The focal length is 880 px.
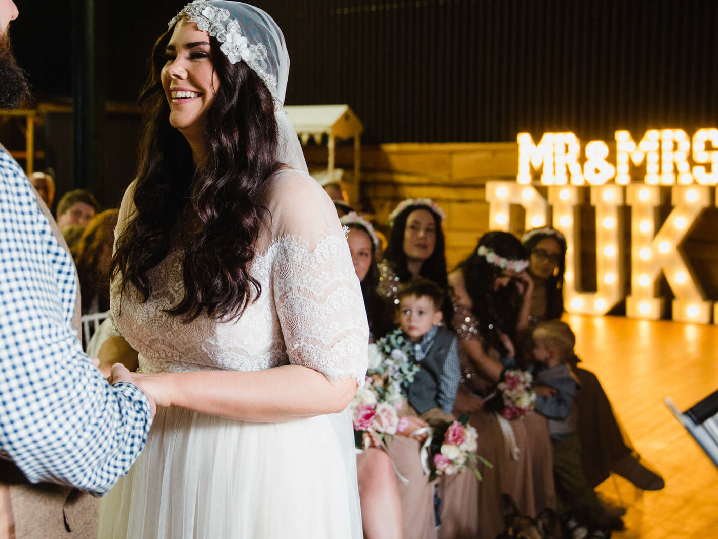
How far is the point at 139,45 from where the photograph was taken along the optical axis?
13750 mm

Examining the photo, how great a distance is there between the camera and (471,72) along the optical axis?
36.9 ft

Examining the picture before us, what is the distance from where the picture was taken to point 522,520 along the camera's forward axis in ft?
10.0

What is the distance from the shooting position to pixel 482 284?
159 inches

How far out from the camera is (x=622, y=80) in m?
10.2

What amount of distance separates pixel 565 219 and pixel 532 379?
261 inches

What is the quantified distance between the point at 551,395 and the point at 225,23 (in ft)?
8.31

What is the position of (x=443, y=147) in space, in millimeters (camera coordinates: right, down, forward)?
(1064, -1560, 11298)

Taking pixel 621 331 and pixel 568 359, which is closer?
pixel 568 359

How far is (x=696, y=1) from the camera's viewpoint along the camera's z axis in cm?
976

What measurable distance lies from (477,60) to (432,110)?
87 centimetres

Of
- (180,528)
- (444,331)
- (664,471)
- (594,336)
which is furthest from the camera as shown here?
(594,336)

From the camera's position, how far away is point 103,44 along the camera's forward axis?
16.7 feet

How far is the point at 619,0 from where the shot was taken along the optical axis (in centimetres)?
1020

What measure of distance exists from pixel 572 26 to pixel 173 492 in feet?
32.0

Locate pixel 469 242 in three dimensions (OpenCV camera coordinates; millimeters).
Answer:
(1365, -352, 11240)

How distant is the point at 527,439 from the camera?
139 inches

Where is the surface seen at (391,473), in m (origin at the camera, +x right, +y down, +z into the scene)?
(0.09, 0.62, 2.73)

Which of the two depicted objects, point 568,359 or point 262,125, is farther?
point 568,359

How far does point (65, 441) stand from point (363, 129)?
37.6ft

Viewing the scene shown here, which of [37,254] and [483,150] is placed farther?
[483,150]

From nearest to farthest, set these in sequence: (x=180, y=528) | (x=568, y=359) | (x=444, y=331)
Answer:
(x=180, y=528) → (x=444, y=331) → (x=568, y=359)

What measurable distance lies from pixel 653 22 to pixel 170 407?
949cm
